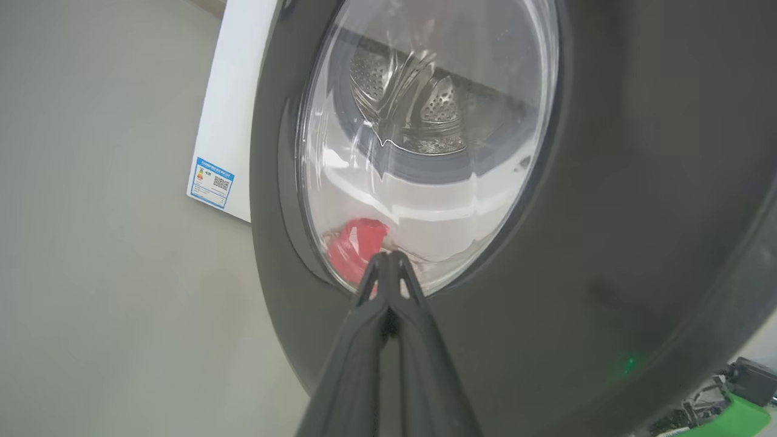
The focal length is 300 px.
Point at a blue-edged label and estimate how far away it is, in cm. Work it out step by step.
Location: (210, 182)
Opposite edges: (194, 176), (228, 192)
Size in the image = √((228 - 194)² + (192 - 176)²) = 38 px
Physical size ≈ 7.0 cm
Depth = focal length × physical size / size in the image = 300 × 7.0 / 38 = 55.3 cm
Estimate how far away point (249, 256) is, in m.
0.62
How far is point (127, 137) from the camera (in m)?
0.62
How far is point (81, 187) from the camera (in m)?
0.51
